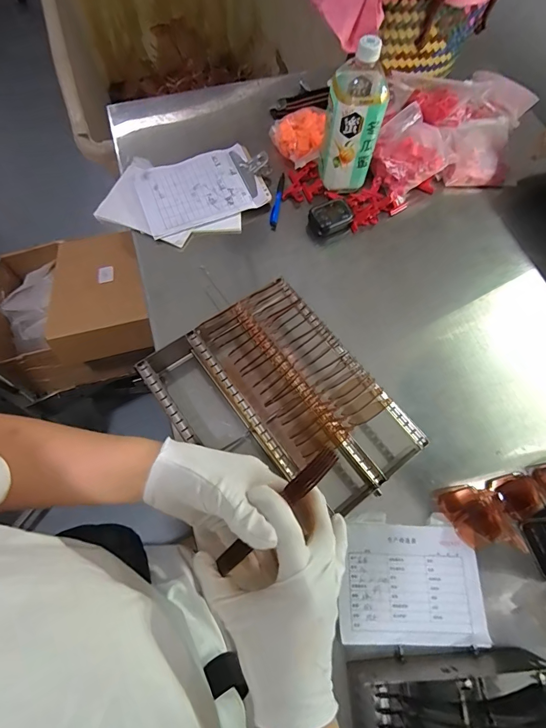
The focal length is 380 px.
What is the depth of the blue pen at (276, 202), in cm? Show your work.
Opposite edges: (283, 173), (271, 229)
Physical span across the view ≈ 10.4 cm
Apparent span = √((283 - 271)² + (229 - 173)²) = 57 px
Depth = focal length · physical span / apparent span = 380 · 10.4 / 57 = 69.3 cm
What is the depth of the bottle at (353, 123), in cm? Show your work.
Opposite edges: (367, 34), (345, 193)
Physical span across the view ≈ 25.6 cm
Apparent span = √((367 - 345)² + (193 - 34)²) = 161 px
Depth = focal length · physical span / apparent span = 380 · 25.6 / 161 = 60.4 cm
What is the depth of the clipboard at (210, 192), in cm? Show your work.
Opposite edges: (139, 201), (263, 163)
Physical span across the view ≈ 22.8 cm
Apparent span = √((263 - 139)² + (201 - 163)²) = 130 px
Depth = focal length · physical span / apparent span = 380 · 22.8 / 130 = 66.6 cm
